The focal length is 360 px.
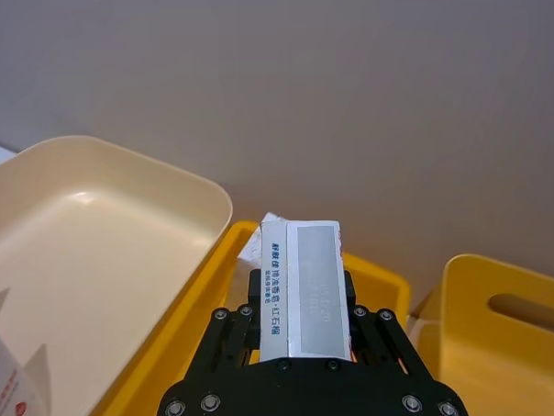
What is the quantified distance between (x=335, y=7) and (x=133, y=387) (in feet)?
0.950

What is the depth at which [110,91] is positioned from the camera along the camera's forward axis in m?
0.372

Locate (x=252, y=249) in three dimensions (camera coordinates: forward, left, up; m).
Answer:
(0.296, 0.020, -0.034)

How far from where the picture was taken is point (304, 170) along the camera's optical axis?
0.336 meters

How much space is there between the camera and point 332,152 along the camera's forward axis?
0.313 meters

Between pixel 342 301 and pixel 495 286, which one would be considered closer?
pixel 342 301

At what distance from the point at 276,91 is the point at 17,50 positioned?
0.991 feet

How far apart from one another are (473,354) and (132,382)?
325mm

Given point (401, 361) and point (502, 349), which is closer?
point (401, 361)

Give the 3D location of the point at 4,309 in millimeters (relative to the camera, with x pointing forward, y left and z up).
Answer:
(340, 260, -97)

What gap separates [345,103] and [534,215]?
0.170 metres

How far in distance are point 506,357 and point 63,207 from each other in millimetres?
523

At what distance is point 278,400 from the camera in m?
0.109

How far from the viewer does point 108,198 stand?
1.491 ft

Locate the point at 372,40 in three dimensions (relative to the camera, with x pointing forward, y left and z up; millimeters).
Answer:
(246, -66, 115)

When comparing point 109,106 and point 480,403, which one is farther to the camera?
point 109,106

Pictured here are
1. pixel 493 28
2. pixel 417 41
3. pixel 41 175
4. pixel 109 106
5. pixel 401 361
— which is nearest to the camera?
pixel 401 361

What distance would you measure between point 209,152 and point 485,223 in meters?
0.262

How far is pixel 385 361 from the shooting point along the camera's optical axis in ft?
0.428

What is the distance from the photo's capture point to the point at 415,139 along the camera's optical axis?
0.276 m

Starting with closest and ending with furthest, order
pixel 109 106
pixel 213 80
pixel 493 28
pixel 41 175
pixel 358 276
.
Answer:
pixel 493 28 < pixel 213 80 < pixel 358 276 < pixel 109 106 < pixel 41 175

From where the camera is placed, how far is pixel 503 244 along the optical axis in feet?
0.987

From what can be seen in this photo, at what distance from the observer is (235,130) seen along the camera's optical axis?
339mm
